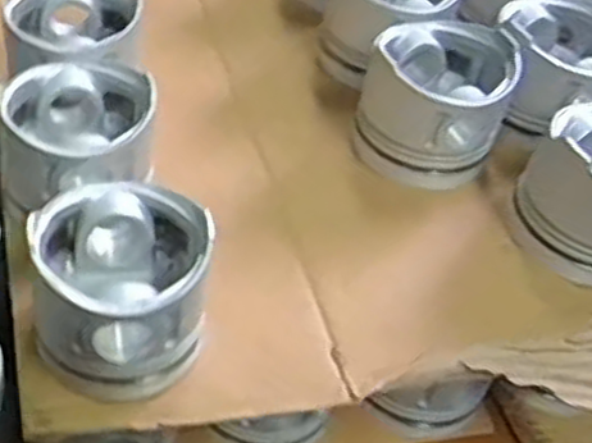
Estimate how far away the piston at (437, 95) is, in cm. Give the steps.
Edge pixels: (357, 105), (509, 105)
Actual size ~ 11.4 cm
Size in pixels = 509 - 357 = 152 px
Focal length ~ 950 px
Distance from the camera = focal length * actual size / size in pixels = 950 * 11.4 / 152 = 71.2 cm
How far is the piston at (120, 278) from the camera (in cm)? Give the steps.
Edge pixels: (120, 181), (120, 401)
Actual size ~ 13.1 cm
Size in pixels = 401 - 181 = 220 px
Distance from the camera = focal length * actual size / size in pixels = 950 * 13.1 / 220 = 56.6 cm
